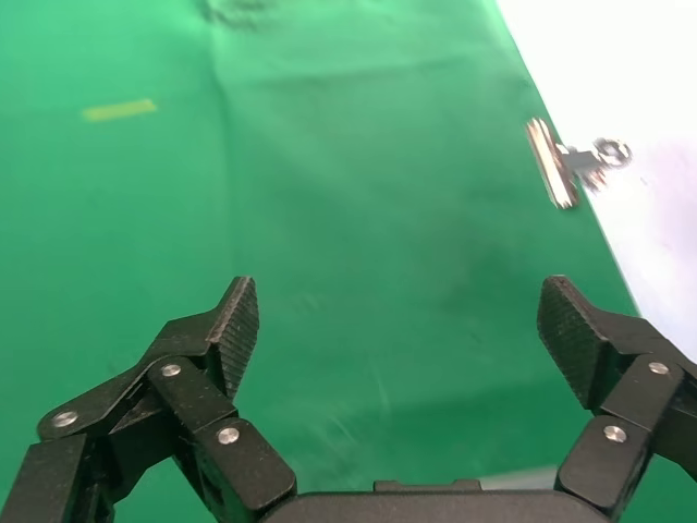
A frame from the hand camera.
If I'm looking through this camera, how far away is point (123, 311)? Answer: Approximately 278 mm.
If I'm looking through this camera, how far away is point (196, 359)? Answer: Approximately 111 mm.
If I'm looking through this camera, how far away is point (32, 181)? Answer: Approximately 319 mm.
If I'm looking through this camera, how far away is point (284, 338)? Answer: Approximately 265 mm.
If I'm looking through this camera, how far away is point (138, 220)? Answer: Approximately 304 mm.
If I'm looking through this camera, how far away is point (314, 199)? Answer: Approximately 308 mm.
